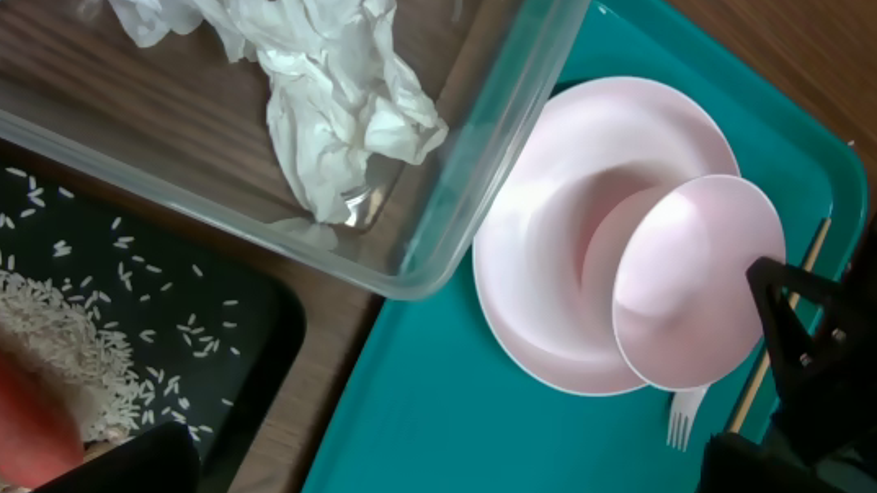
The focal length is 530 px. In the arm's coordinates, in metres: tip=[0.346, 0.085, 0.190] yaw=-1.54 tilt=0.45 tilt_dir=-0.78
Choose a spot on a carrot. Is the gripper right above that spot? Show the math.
Carrot: at (15, 425)
Going straight down, the gripper lands at: (326, 273)
Offset right in the picture ≈ -0.135 m
Offset up in the picture ≈ -0.056 m
Picture right, in the arm's axes = (cos(yaw), sin(yaw)) = (cos(-1.54), sin(-1.54)) = (0.031, -1.000)
Picture up, in the arm's axes = (-sin(yaw), cos(yaw)) = (1.000, 0.031)
Move = offset right · picture right + offset up · picture up = -0.135 · (0.031, -1.000) + (-0.056) · (1.000, 0.031) = (-0.060, 0.133) m
Target = tip + move = (0.346, 0.085) + (-0.060, 0.133) = (0.286, 0.218) m
Distance to move = √((-0.060)² + 0.133²) = 0.146 m
Lined up (within 0.02 m)? 0.146 ≥ 0.02, so no
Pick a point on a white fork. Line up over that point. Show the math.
White fork: at (675, 425)
Going straight down, the gripper lands at: (326, 273)
Offset right in the picture ≈ 0.232 m
Offset up in the picture ≈ -0.115 m
Picture right, in the arm's axes = (cos(yaw), sin(yaw)) = (cos(-1.54), sin(-1.54)) = (0.031, -1.000)
Picture up, in the arm's axes = (-sin(yaw), cos(yaw)) = (1.000, 0.031)
Move = offset right · picture right + offset up · picture up = 0.232 · (0.031, -1.000) + (-0.115) · (1.000, 0.031) = (-0.108, -0.236) m
Target = tip + move = (0.346, 0.085) + (-0.108, -0.236) = (0.238, -0.151) m
Distance to move = √((-0.108)² + (-0.236)²) = 0.260 m
Lined up already (within 0.02 m)? 0.260 ≥ 0.02, so no
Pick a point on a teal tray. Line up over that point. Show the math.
Teal tray: at (476, 464)
Going straight down, the gripper lands at: (326, 273)
Offset right in the picture ≈ 0.087 m
Offset up in the picture ≈ -0.124 m
Picture right, in the arm's axes = (cos(yaw), sin(yaw)) = (cos(-1.54), sin(-1.54)) = (0.031, -1.000)
Picture up, in the arm's axes = (-sin(yaw), cos(yaw)) = (1.000, 0.031)
Move = offset right · picture right + offset up · picture up = 0.087 · (0.031, -1.000) + (-0.124) · (1.000, 0.031) = (-0.121, -0.091) m
Target = tip + move = (0.346, 0.085) + (-0.121, -0.091) = (0.225, -0.006) m
Distance to move = √((-0.121)² + (-0.091)²) = 0.151 m
Lined up already (within 0.02 m)? 0.151 ≥ 0.02, so no
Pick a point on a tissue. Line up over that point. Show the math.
Tissue: at (353, 110)
Going straight down, the gripper lands at: (326, 273)
Offset right in the picture ≈ 0.014 m
Offset up in the picture ≈ 0.083 m
Picture right, in the arm's axes = (cos(yaw), sin(yaw)) = (cos(-1.54), sin(-1.54)) = (0.031, -1.000)
Picture up, in the arm's axes = (-sin(yaw), cos(yaw)) = (1.000, 0.031)
Move = offset right · picture right + offset up · picture up = 0.014 · (0.031, -1.000) + 0.083 · (1.000, 0.031) = (0.083, -0.011) m
Target = tip + move = (0.346, 0.085) + (0.083, -0.011) = (0.429, 0.074) m
Distance to move = √(0.083² + (-0.011)²) = 0.084 m
Lined up already (within 0.02 m)? 0.084 ≥ 0.02, so no
